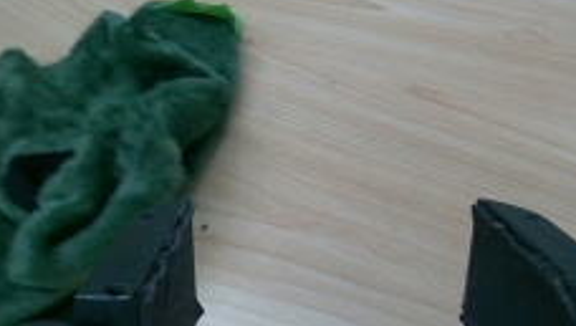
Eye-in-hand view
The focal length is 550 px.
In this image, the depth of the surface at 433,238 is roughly 20 cm.
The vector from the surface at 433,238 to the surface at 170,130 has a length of 11 cm.
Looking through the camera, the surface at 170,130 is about 21 cm away.
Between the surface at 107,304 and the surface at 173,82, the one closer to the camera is the surface at 107,304.
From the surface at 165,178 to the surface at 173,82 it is 5 cm.
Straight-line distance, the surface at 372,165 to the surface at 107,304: 17 cm.
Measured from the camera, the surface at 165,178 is 20 cm away.
